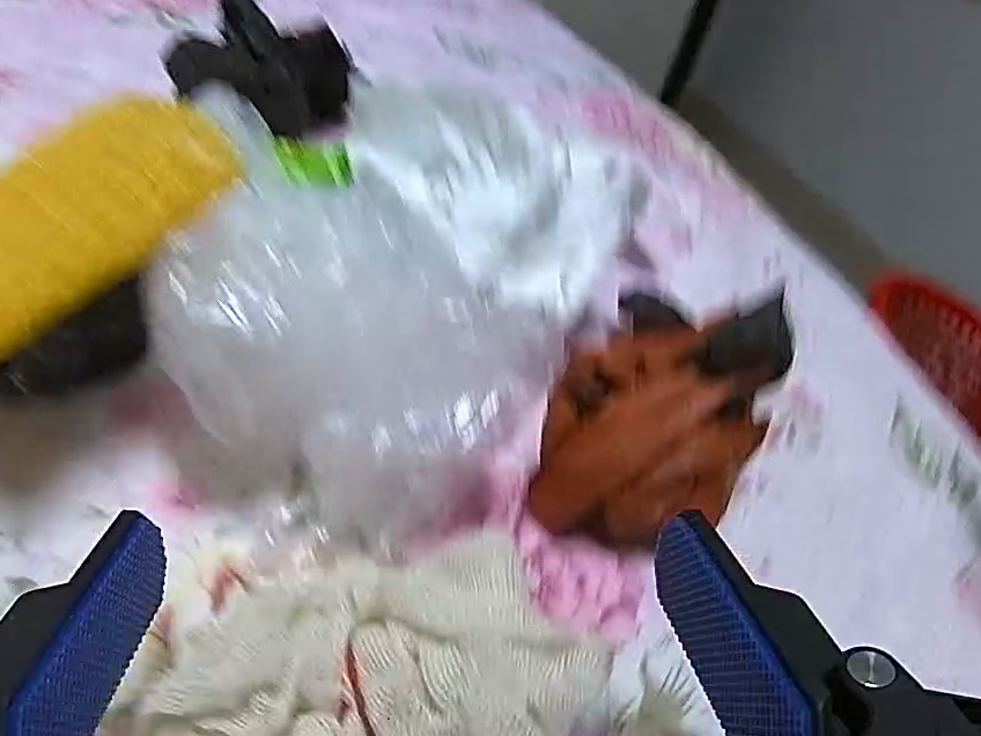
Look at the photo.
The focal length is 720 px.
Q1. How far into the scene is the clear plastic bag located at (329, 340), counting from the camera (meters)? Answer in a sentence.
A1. It's roughly 0.146 meters from the lens.

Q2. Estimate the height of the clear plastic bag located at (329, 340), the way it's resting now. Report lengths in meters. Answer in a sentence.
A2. Its top is 0.056 meters up.

